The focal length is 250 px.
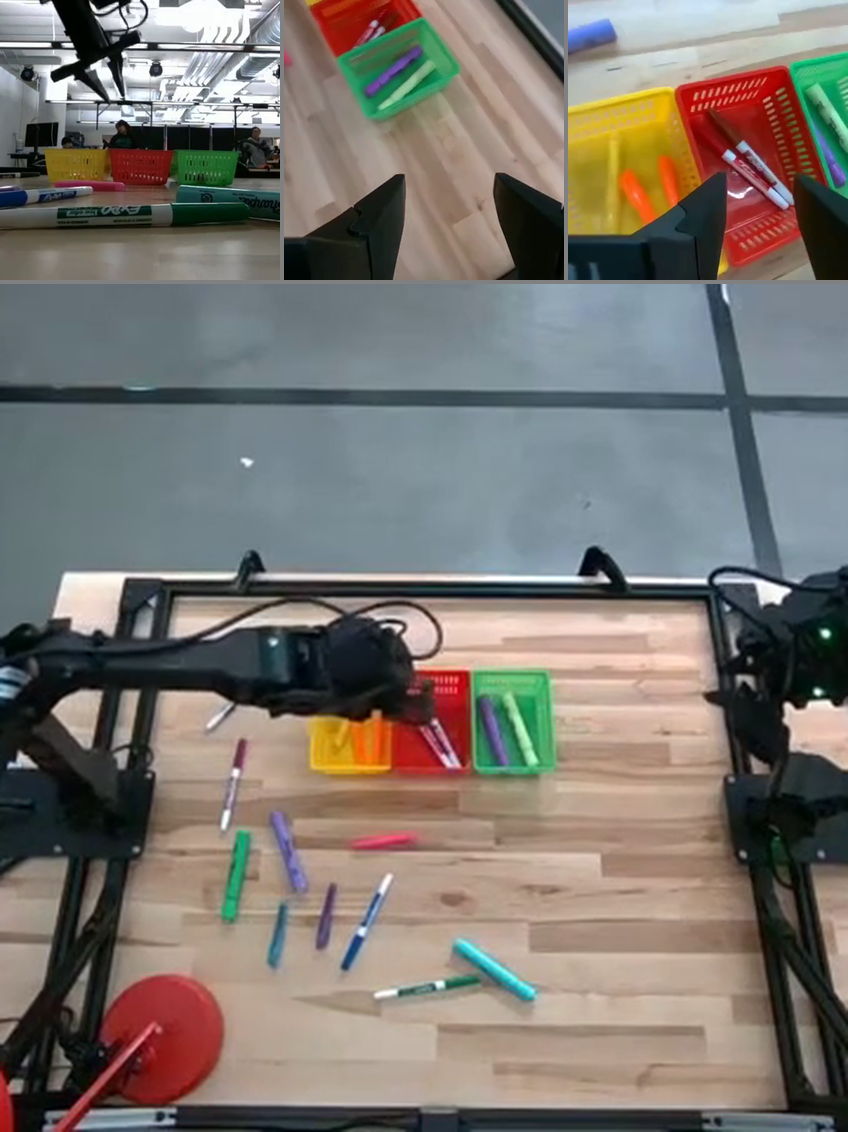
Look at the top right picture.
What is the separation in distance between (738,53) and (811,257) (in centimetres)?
25.0

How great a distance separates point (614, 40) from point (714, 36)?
105mm

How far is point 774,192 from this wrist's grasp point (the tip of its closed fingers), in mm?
161

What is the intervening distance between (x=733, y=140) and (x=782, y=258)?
0.451ft

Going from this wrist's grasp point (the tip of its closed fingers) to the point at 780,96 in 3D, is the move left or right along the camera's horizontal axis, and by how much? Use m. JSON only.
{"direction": "right", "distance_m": 0.049}

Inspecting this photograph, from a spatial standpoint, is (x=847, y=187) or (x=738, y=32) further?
(x=738, y=32)

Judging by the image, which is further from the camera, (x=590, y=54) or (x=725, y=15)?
(x=725, y=15)

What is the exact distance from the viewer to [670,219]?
67 millimetres

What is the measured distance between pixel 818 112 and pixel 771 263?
0.179 metres

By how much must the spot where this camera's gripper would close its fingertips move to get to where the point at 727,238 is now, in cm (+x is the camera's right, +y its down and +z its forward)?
(-0.6, 7.3, 12.9)

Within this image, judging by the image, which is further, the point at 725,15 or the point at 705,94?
the point at 725,15

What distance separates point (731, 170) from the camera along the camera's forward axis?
262 millimetres

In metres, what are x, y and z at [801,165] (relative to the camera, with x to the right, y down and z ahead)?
(0.095, 0.027, 0.248)

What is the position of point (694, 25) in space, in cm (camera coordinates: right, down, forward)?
(-1.4, -12.8, 28.6)

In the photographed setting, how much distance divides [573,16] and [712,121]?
168 mm

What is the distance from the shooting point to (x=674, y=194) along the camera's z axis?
239 mm

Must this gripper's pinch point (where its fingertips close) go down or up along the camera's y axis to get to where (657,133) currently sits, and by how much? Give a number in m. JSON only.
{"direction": "up", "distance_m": 0.026}

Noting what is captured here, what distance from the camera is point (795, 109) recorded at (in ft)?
0.770

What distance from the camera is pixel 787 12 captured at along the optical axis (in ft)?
1.028

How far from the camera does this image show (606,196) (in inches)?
9.26

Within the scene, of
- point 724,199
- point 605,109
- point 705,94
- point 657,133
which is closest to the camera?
point 724,199

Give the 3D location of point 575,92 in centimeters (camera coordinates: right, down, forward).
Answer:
(-12.2, -4.5, 25.2)

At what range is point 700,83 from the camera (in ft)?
0.701

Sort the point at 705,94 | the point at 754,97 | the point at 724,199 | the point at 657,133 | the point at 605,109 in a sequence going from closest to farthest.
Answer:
the point at 724,199, the point at 605,109, the point at 705,94, the point at 657,133, the point at 754,97

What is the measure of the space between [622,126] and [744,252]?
0.153m

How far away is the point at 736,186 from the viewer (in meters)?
0.260

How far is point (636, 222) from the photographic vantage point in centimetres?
23.8
